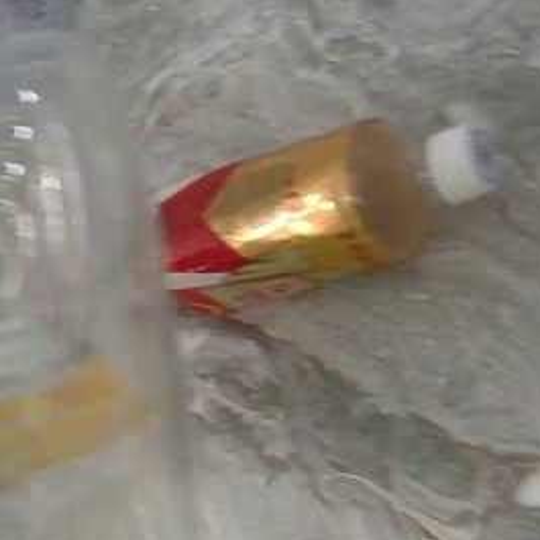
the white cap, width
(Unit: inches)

It's about 1.1 in across.

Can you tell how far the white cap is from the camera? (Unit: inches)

12.4 in from the camera.

